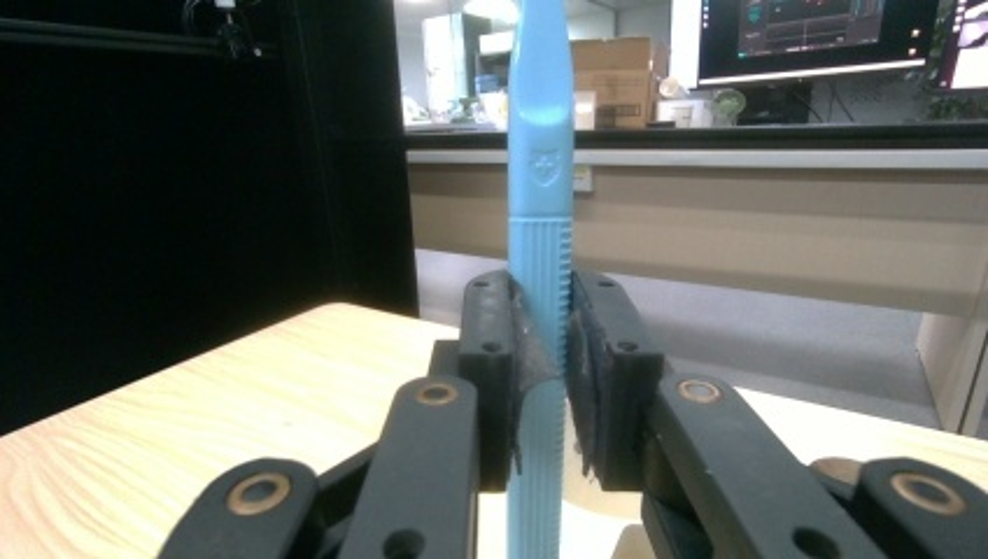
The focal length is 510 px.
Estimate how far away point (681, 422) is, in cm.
6.4
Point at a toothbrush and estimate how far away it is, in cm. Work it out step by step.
Pixel: (537, 194)
Endpoints: (513, 279), (569, 279)
Size in the image = 569 - 513 = 56 px
Physical size: about 1.0 cm
Distance from the camera = focal length * physical size / size in the image = 510 * 1.0 / 56 = 9.1 cm
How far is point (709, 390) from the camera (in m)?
0.071
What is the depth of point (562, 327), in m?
0.095
